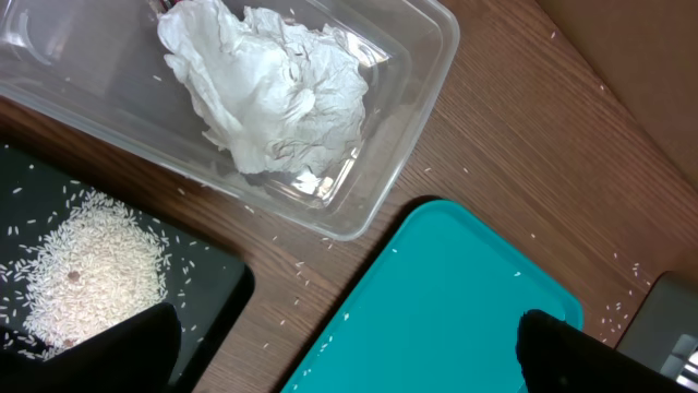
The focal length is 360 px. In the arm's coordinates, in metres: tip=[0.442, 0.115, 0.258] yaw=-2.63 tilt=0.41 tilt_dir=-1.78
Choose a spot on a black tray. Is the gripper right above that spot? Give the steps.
Black tray: at (219, 288)
Where the gripper would land: (275, 192)
Offset right in the picture ≈ -0.055 m
Offset up in the picture ≈ -0.093 m
Picture right, in the arm's axes = (cos(yaw), sin(yaw)) = (cos(-2.63), sin(-2.63)) = (-0.872, -0.490)
Picture up, in the arm's axes = (-sin(yaw), cos(yaw)) = (0.490, -0.872)
Move = offset right × picture right + offset up × picture up = -0.055 × (-0.872, -0.490) + (-0.093) × (0.490, -0.872) = (0.002, 0.108) m
New position = tip + move = (0.442, 0.115) + (0.002, 0.108) = (0.444, 0.223) m
Distance to move = √(0.002² + 0.108²) = 0.108 m
Lined up (within 0.02 m)? 0.108 ≥ 0.02, so no
